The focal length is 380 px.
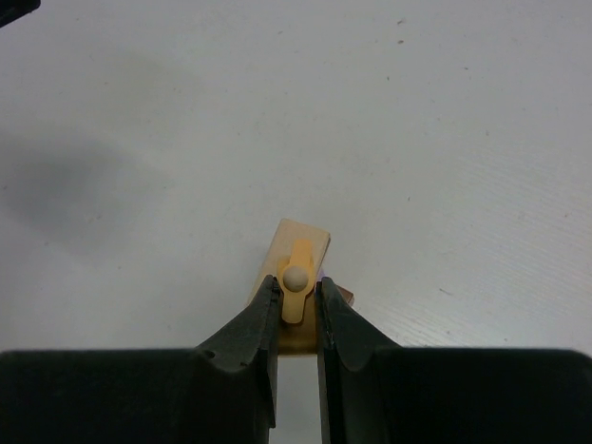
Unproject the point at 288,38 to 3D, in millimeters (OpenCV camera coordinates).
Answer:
(-8, -197, 402)

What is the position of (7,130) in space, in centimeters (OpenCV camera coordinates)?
(-32.7, -10.3, 42.6)

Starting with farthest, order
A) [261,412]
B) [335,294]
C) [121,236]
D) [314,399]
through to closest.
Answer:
[121,236], [314,399], [335,294], [261,412]

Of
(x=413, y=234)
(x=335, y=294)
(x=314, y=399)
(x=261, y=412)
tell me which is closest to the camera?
(x=261, y=412)

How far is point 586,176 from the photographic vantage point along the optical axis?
293 millimetres

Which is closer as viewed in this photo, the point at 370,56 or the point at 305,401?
the point at 305,401

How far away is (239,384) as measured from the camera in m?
0.047

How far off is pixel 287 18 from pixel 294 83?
92mm

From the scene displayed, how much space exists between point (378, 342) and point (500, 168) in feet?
0.923

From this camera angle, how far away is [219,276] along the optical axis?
1.042ft

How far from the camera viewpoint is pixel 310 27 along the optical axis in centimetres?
40.2

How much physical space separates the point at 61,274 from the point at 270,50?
0.304m

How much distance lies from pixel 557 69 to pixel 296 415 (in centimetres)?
37.0

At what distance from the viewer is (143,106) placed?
1.322 feet

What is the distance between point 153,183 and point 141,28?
21.7cm

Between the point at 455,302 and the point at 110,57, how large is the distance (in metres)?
0.451

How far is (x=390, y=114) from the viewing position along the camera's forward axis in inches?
13.62

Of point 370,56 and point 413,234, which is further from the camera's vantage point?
point 370,56

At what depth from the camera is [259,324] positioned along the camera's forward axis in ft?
0.314

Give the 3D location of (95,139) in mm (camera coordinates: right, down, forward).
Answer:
(-212, -87, 398)

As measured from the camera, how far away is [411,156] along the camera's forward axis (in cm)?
32.7

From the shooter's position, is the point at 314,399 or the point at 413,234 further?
the point at 413,234

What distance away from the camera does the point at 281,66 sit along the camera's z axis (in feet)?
1.277
